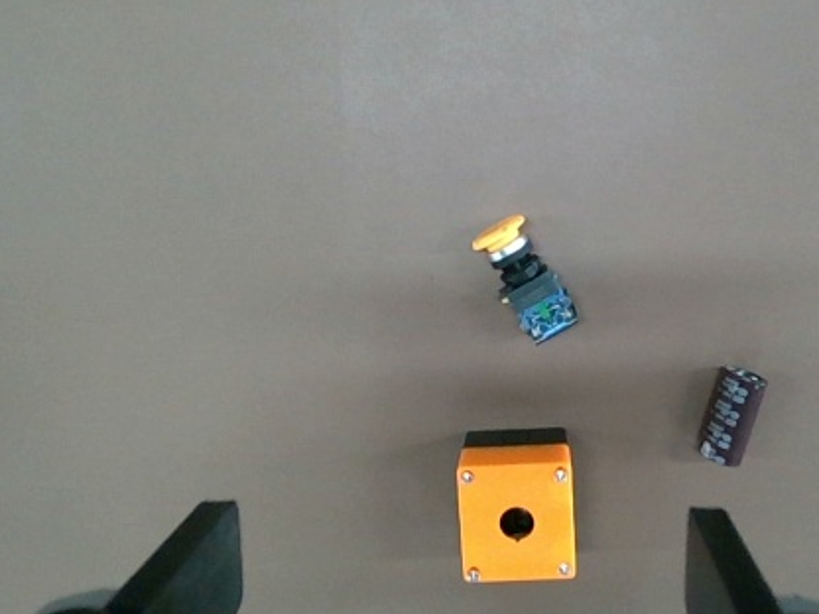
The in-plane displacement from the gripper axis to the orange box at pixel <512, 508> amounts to 0.9cm right and 14.7cm down.
